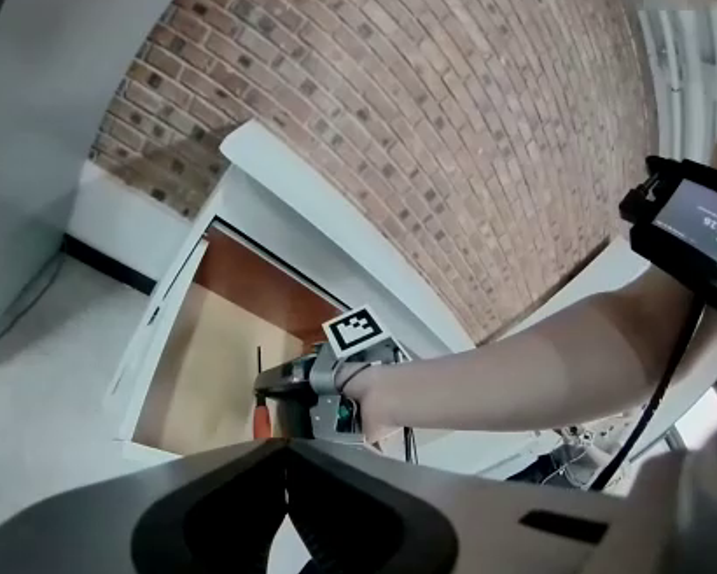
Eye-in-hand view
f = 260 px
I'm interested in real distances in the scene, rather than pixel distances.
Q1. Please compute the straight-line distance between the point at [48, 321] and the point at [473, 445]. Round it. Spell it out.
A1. Two hundred five centimetres

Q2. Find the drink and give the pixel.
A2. Not in frame

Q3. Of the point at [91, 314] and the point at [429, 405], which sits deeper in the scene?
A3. The point at [91, 314]

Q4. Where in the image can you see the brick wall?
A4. [427, 91]

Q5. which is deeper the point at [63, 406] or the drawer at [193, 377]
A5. The point at [63, 406]

